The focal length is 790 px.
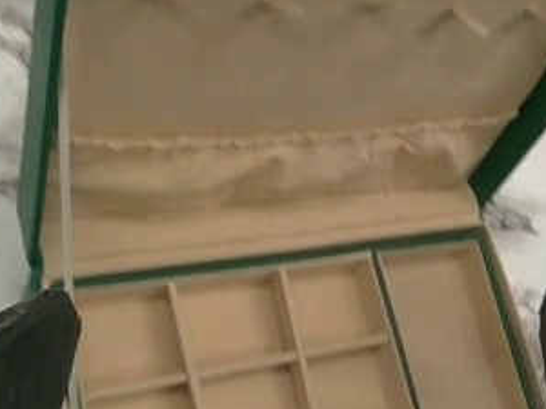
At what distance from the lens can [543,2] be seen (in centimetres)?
31.2

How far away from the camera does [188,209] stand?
345 millimetres

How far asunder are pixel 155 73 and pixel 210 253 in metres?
0.097

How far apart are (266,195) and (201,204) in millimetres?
30

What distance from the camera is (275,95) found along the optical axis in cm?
30.7

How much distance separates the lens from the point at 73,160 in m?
0.296

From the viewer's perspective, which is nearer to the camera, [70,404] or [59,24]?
[59,24]

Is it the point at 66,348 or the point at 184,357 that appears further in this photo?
the point at 184,357

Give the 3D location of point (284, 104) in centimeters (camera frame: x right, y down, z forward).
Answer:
(0.5, -4.0, 31.3)

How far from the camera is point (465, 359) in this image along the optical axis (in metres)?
0.395

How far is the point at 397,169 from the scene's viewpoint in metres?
0.376

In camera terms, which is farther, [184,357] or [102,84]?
[184,357]

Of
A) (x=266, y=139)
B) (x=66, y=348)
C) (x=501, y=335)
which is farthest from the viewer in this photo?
(x=501, y=335)

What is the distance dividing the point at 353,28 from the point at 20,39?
0.682ft

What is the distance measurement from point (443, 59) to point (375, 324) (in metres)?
0.130

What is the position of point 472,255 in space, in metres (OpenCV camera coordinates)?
(0.104, 0.027, 0.403)

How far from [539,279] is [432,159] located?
0.160 meters

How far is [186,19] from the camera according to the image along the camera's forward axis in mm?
261

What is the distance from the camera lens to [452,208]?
15.88 inches

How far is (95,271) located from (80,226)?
0.020m

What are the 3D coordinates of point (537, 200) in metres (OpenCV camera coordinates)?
(0.176, -0.002, 0.509)

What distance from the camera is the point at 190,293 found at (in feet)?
1.158

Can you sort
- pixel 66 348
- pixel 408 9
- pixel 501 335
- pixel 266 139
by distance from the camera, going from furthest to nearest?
pixel 501 335, pixel 266 139, pixel 408 9, pixel 66 348
